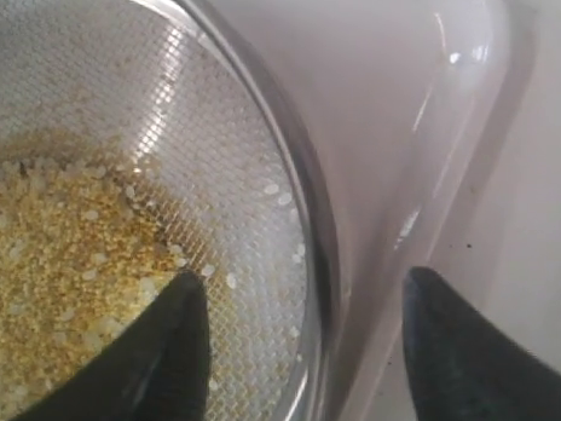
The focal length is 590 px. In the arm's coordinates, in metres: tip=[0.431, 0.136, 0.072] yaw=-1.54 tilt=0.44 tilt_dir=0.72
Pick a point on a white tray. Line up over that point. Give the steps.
White tray: pixel (374, 19)
Spot straight below the gripper: (353, 268)
Error right in the image ≈ 0.003 m
Error up in the image ≈ 0.075 m
Image right, in the arm's axes = (cos(yaw), sin(yaw)) = (cos(-1.54), sin(-1.54)) = (0.031, -1.000)
Image up, in the arm's axes = (-sin(yaw), cos(yaw)) = (1.000, 0.031)
Move = error right · image right + error up · image up = 0.003 · (0.031, -1.000) + 0.075 · (1.000, 0.031) = (0.075, -0.001) m
Target = tip + move = (0.431, 0.136) + (0.075, -0.001) = (0.506, 0.135) m
Distance to move = √(0.075² + (-0.001)²) = 0.075 m
Lined up already (within 0.02 m)? 0.075 ≥ 0.02, so no
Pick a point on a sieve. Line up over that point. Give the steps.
Sieve: pixel (57, 44)
Spot straight below the gripper: (353, 268)
Error right in the image ≈ -0.098 m
Error up in the image ≈ 0.067 m
Image right, in the arm's axes = (cos(yaw), sin(yaw)) = (cos(-1.54), sin(-1.54)) = (0.031, -1.000)
Image up, in the arm's axes = (-sin(yaw), cos(yaw)) = (1.000, 0.031)
Move = error right · image right + error up · image up = -0.098 · (0.031, -1.000) + 0.067 · (1.000, 0.031) = (0.064, 0.100) m
Target = tip + move = (0.431, 0.136) + (0.064, 0.100) = (0.495, 0.236) m
Distance to move = √(0.064² + 0.100²) = 0.119 m
Lined up already (within 0.02 m)? 0.119 ≥ 0.02, so no
